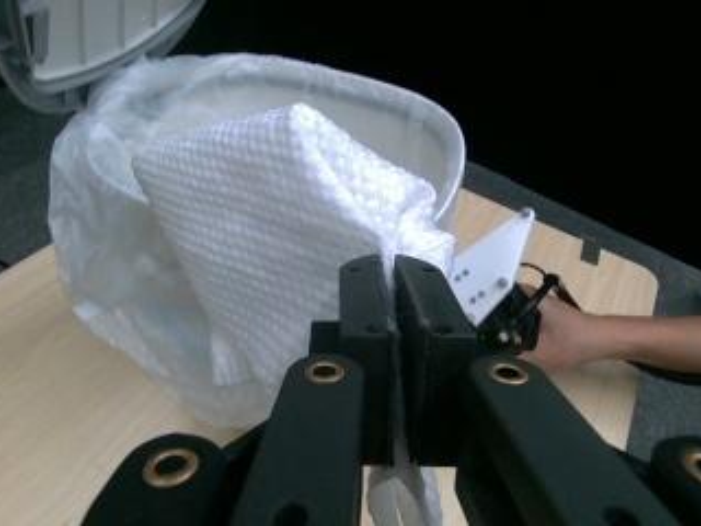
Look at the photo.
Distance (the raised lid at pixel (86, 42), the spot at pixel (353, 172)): 20 cm
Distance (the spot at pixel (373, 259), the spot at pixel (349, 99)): 26 cm
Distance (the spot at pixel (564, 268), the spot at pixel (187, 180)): 53 cm
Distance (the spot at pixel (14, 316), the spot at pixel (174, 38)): 32 cm
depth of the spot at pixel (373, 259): 11 cm
